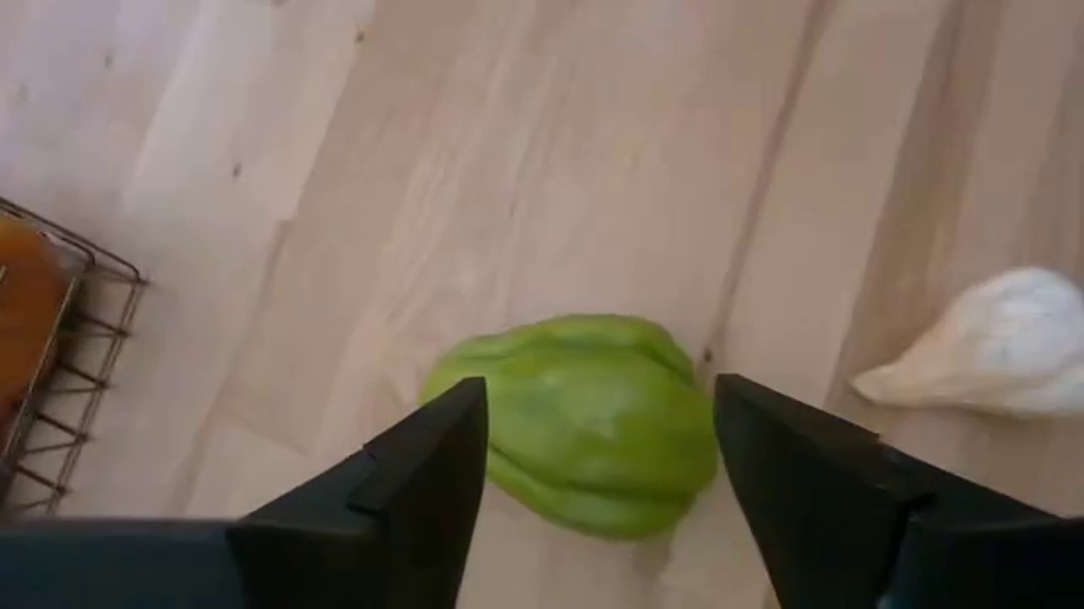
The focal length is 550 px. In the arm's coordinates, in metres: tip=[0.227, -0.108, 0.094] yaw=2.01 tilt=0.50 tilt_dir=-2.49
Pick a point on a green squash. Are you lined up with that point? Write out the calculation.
Green squash: pixel (603, 450)
Going straight down, the gripper lands at: (601, 399)
Error right in the picture ≈ 0.001 m
Error up in the picture ≈ -0.015 m
Picture right, in the arm's axes = (cos(yaw), sin(yaw)) = (cos(2.01), sin(2.01)) = (-0.425, 0.905)
Picture up, in the arm's axes = (-sin(yaw), cos(yaw)) = (-0.905, -0.425)
Move = error right × picture right + error up × picture up = 0.001 × (-0.425, 0.905) + (-0.015) × (-0.905, -0.425) = (0.013, 0.007) m
Target = tip + move = (0.227, -0.108) + (0.013, 0.007) = (0.240, -0.101) m
Length of the move = √(0.013² + 0.007²) = 0.015 m
Lined up (within 0.02 m)? 0.015 < 0.02, so yes
